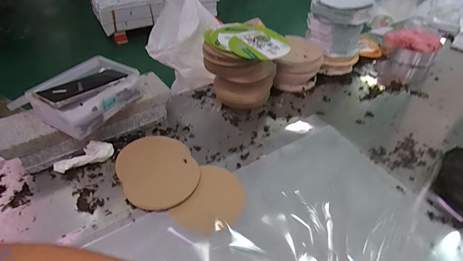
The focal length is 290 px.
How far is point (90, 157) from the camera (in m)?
0.58
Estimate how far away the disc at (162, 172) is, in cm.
59.3
